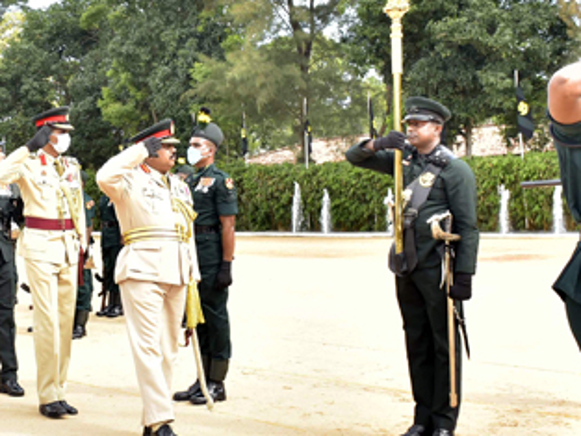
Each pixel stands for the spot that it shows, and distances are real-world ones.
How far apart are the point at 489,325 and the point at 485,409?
4.71m

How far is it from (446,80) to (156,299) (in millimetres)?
30418

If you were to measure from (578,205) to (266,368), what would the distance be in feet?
20.7

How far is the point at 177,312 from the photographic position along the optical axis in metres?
7.16

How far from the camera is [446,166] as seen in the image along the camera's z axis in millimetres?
6908

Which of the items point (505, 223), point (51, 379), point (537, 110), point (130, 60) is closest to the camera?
point (51, 379)

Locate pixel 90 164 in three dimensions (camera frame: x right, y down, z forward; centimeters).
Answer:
(-956, -257, 5201)

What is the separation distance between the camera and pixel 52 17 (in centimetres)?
5267

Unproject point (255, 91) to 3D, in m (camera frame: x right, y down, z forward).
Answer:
(-1.32, -4.67, 40.72)

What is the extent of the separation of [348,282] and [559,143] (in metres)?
14.3

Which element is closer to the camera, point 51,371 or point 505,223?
point 51,371

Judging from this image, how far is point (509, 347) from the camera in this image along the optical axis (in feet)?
35.9

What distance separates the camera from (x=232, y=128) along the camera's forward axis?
45.7 metres

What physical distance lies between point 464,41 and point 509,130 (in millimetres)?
3636

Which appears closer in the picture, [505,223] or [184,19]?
[505,223]

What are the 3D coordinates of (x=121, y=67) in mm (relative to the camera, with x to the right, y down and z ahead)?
(-7092, -6308, 45897)

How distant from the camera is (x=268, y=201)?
1497 inches

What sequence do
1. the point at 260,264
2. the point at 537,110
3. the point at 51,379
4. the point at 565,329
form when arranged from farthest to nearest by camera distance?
the point at 537,110 → the point at 260,264 → the point at 565,329 → the point at 51,379

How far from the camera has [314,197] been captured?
36.2 metres

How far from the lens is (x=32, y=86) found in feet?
167

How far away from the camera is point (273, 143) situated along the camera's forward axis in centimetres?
5803

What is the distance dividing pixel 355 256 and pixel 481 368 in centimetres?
1424
